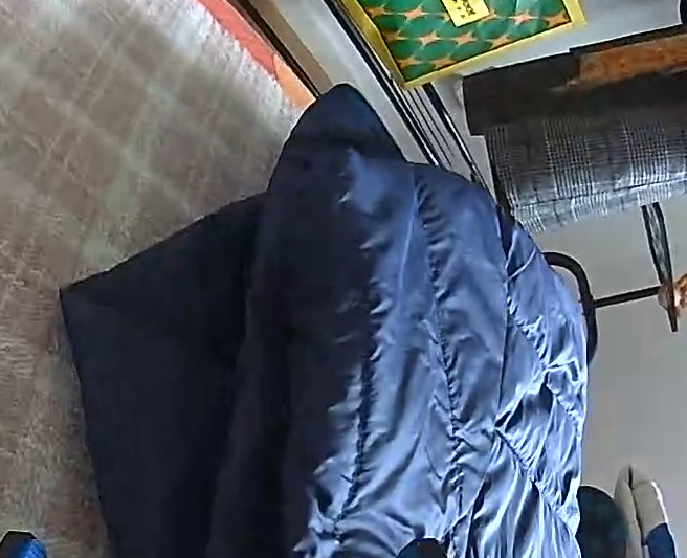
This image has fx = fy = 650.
Tell which is farther away: the surface at (x=456, y=105) or the surface at (x=630, y=116).
the surface at (x=456, y=105)

Tell which is farther away: the surface at (x=681, y=391) or the surface at (x=198, y=512).
the surface at (x=681, y=391)

Tell which is farther away: the surface at (x=358, y=418) or the surface at (x=487, y=531).
the surface at (x=487, y=531)

How much is the distance from the surface at (x=630, y=116) to the surface at (x=198, y=512)?
81.2 cm

what depth is the surface at (x=424, y=446) at
15.8 cm

